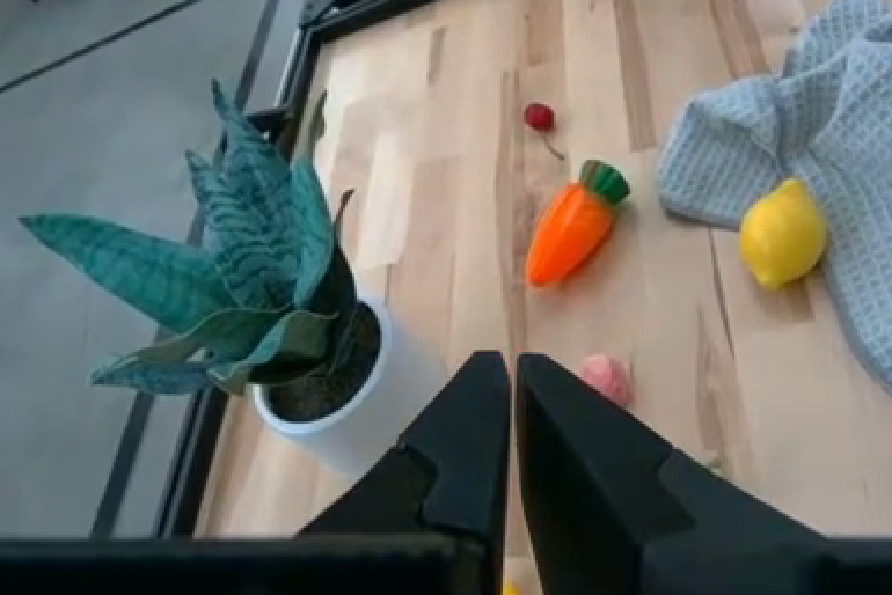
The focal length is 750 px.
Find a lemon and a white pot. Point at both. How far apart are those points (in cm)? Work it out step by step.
Lemon: pixel (784, 225), depth ≈ 40.0 cm
White pot: pixel (351, 438), depth ≈ 44.1 cm
Offset in the image plane ≈ 26.7 cm
Depth offset = 44.1 - 40.0 = 4.1 cm
Distance = √(offset in the image plane² + depth offset²) = √(26.7² + 4.1²) = 27.0 cm
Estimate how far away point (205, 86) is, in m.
2.66
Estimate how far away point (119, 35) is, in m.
3.32
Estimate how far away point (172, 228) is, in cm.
222.7
